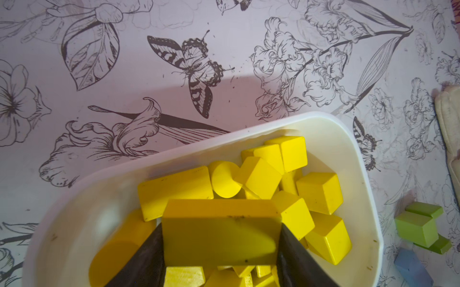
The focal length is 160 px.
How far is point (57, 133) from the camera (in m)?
0.138
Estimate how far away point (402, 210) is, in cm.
25.5
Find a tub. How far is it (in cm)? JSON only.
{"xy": [336, 139], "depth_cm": 15.2}
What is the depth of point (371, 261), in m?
0.148
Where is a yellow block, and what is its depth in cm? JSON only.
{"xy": [218, 238], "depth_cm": 7.9}
